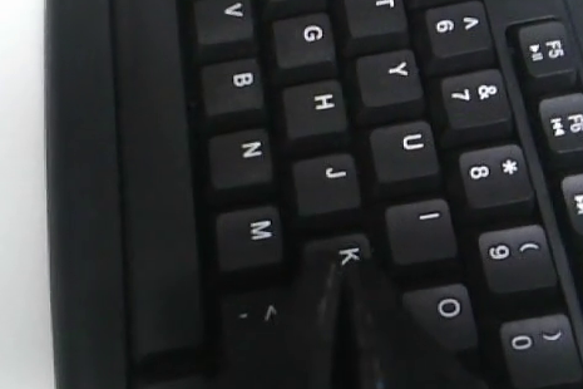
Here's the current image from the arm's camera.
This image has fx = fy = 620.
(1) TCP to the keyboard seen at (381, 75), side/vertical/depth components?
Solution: right 0.4 in, up 1.6 in and forward 1.8 in
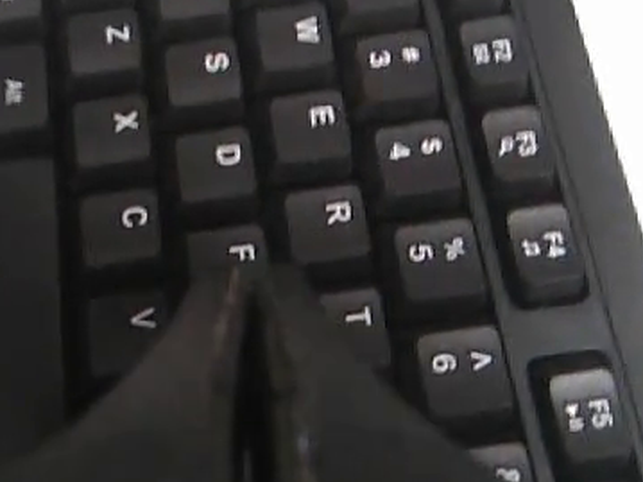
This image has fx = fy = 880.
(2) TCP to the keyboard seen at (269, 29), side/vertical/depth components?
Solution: right 0.2 in, up 1.2 in and forward 2.8 in
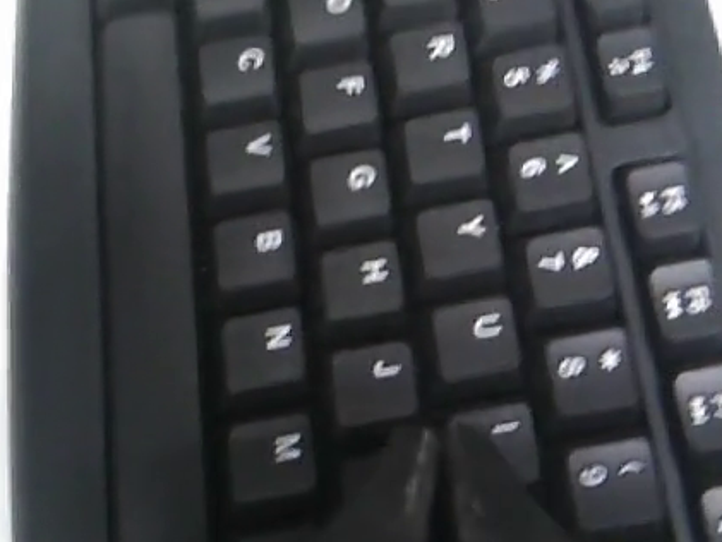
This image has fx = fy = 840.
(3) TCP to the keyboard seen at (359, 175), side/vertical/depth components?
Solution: left 0.6 in, up 1.5 in and forward 2.3 in
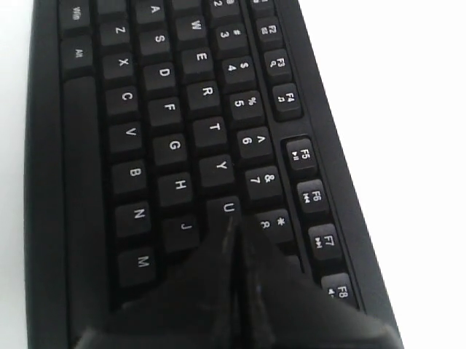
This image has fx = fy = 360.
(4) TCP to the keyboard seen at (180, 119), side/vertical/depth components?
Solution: left 1.0 in, up 1.3 in and forward 2.4 in
